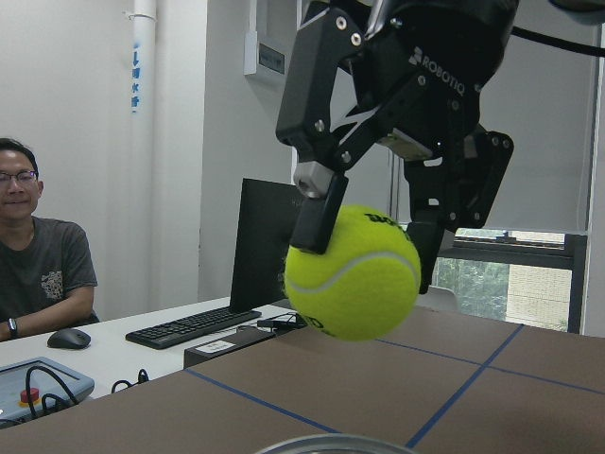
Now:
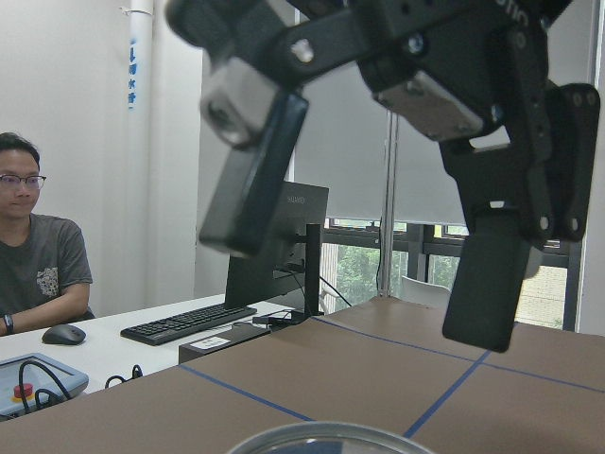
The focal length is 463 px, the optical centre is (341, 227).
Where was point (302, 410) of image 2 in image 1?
[308, 414]
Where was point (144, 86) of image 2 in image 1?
[147, 90]
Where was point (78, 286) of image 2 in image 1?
[83, 289]
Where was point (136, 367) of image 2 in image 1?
[142, 371]
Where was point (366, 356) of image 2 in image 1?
[371, 359]
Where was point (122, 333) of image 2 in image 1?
[127, 337]
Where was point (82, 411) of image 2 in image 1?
[89, 417]
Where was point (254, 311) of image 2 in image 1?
[259, 314]
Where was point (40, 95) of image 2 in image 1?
[44, 99]
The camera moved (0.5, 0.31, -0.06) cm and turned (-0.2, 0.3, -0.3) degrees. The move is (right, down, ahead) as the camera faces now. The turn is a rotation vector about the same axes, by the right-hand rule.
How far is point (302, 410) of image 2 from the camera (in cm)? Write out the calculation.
In image 1: (308, 414)
Lens distortion: small
Corrected for the turn = (308, 414) rotated by (0.2, -0.3, 0.3) degrees = (305, 412)
Shift in x = 305 - 302 = 3 px, too small to triangulate
Depth ≈ 65.6 cm
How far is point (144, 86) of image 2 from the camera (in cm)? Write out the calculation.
In image 1: (147, 90)
Lens distortion: small
Corrected for the turn = (147, 90) rotated by (0.2, -0.3, 0.3) degrees = (145, 87)
Shift in x = 145 - 144 = 1 px, too small to triangulate
Depth ≈ 257.4 cm
